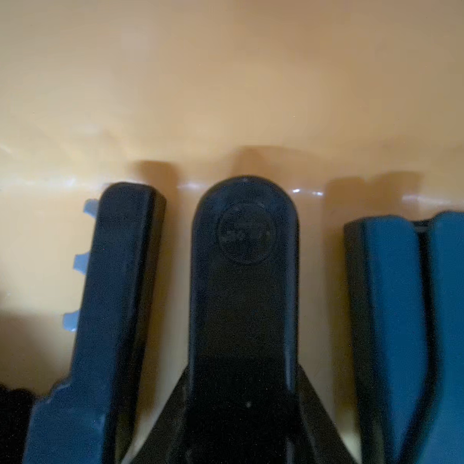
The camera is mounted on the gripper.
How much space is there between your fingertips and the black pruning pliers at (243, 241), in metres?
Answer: 0.054 m
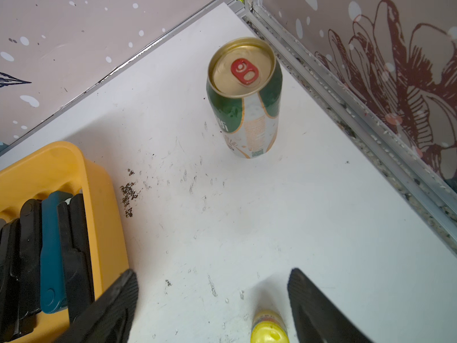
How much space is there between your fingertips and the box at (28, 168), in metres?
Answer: 0.294 m
